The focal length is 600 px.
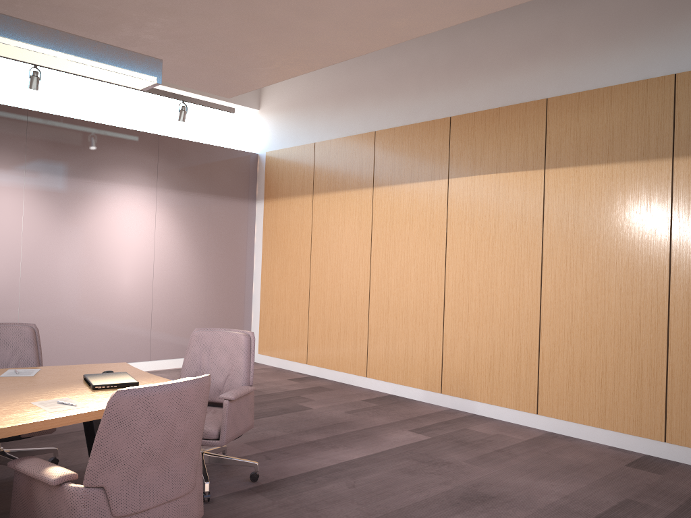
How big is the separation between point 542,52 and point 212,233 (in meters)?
4.83

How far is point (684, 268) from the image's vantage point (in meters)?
4.64

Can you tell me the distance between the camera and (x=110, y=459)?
7.02 ft

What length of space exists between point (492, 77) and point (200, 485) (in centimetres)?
486

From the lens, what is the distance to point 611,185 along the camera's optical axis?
5071mm

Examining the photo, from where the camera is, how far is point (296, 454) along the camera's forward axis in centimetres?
448

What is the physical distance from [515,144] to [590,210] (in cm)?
101

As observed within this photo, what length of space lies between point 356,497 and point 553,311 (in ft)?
8.81

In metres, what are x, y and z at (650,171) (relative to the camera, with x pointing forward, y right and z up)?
(4.85, 2.47, 0.71)

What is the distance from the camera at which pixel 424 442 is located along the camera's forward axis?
16.1 ft

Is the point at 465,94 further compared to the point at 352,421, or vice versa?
the point at 465,94

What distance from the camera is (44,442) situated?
4.56 metres

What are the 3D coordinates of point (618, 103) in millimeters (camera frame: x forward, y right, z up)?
(5049, 2303, 1312)

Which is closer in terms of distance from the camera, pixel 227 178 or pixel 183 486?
pixel 183 486

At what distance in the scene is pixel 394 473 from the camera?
13.6ft

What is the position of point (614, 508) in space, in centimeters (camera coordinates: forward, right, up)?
(366, 164, -152)

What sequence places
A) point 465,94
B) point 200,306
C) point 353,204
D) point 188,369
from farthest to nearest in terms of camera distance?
1. point 200,306
2. point 353,204
3. point 465,94
4. point 188,369

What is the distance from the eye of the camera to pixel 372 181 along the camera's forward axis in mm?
7089

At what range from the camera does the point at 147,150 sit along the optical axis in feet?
24.9

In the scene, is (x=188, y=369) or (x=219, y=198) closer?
(x=188, y=369)

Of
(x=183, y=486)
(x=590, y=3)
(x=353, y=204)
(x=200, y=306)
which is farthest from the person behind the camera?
(x=200, y=306)

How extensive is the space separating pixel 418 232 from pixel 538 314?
1640 millimetres

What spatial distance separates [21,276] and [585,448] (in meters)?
5.96
